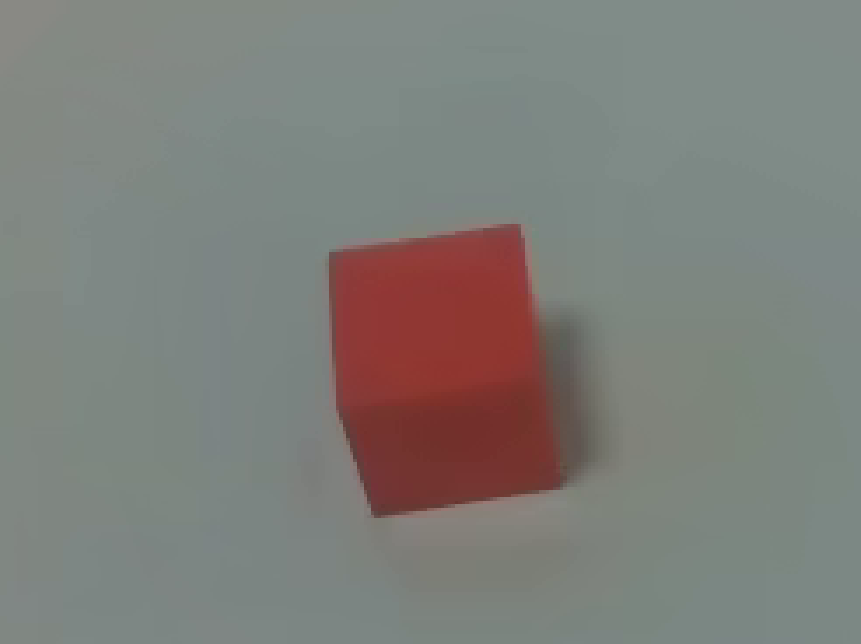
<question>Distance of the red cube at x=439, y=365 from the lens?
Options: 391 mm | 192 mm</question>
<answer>391 mm</answer>
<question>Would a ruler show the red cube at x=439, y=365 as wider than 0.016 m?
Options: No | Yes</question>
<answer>Yes</answer>
